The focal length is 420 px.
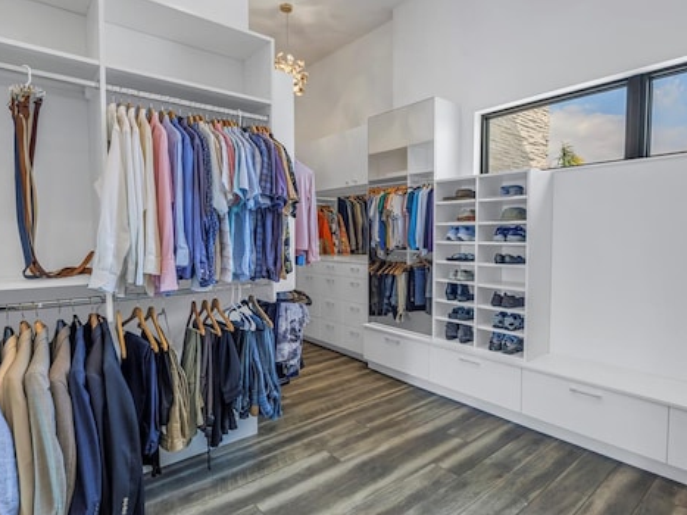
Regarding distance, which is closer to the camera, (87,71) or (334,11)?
(87,71)

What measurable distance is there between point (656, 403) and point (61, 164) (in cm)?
327

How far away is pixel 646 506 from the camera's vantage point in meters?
1.98

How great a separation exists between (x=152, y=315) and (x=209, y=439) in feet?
2.30

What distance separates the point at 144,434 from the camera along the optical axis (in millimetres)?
1929

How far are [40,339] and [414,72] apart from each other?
12.2ft

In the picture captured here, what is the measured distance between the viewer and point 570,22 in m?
2.97

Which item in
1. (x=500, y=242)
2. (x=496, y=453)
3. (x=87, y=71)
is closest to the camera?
(x=87, y=71)

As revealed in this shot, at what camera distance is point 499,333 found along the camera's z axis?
3.00 metres

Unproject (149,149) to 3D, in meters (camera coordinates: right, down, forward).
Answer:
(-0.86, -0.48, 1.92)

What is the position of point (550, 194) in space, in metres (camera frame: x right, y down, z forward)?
(1.50, -0.45, 3.02)

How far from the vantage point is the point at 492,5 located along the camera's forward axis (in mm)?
3446

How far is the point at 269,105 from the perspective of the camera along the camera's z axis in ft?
8.05

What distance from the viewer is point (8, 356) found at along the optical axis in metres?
1.61

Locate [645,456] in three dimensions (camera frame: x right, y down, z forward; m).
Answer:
(1.64, 1.08, 2.23)

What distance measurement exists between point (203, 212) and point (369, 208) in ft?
7.09

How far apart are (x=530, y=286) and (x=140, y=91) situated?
260 cm

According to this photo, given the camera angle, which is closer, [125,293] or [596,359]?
[125,293]

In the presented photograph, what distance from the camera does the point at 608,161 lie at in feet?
9.23

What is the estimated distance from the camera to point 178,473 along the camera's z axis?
2.32 metres

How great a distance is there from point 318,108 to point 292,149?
10.9ft

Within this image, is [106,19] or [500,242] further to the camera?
[500,242]

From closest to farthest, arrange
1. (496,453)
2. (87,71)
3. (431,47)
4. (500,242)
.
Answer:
(87,71) < (496,453) < (500,242) < (431,47)
